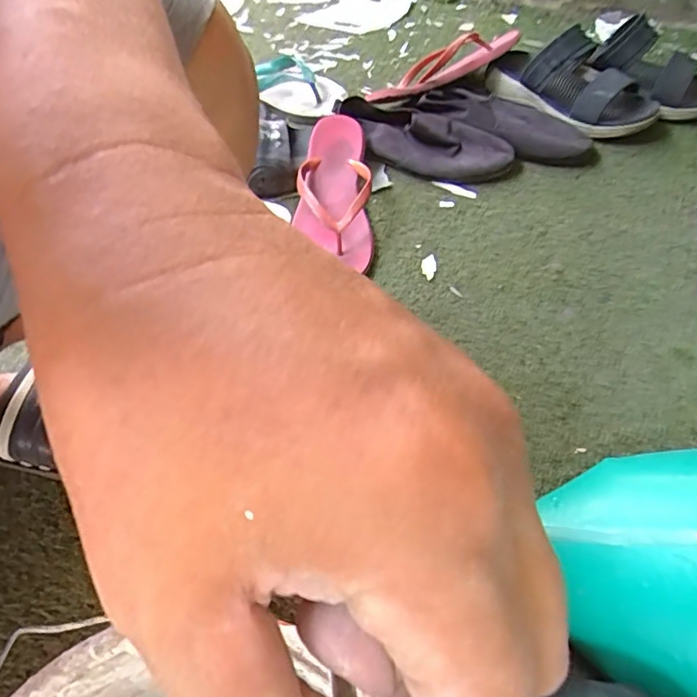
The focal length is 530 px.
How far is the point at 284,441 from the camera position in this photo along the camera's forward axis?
7.4 centimetres

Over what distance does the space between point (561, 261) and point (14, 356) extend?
61.9 cm

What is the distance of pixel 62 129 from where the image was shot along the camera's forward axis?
99mm

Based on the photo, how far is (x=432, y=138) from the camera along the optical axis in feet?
2.31

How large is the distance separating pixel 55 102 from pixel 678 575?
0.41 m

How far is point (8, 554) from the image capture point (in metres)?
0.46

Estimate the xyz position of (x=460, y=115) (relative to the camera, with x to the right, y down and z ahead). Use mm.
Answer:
(152, -318, 728)

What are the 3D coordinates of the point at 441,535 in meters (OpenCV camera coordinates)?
(0.012, 0.024, 0.069)

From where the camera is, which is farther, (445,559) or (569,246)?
(569,246)

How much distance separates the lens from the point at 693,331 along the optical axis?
0.54 meters

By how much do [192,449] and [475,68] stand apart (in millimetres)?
854

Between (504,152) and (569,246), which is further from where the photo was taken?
(504,152)

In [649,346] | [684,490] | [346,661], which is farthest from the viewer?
[649,346]

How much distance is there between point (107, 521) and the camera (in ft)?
0.28

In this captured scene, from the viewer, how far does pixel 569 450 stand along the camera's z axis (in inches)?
18.85

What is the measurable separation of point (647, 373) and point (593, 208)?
232mm

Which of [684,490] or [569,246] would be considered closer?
[684,490]

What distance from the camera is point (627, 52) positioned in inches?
27.95

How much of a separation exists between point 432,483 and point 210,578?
0.04 metres

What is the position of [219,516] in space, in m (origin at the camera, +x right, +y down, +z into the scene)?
(-0.019, 0.025, 0.079)

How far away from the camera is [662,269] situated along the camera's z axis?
59.2cm

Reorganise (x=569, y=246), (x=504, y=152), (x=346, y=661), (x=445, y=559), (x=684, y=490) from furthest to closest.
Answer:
(x=504, y=152)
(x=569, y=246)
(x=684, y=490)
(x=346, y=661)
(x=445, y=559)

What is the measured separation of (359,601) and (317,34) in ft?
3.75
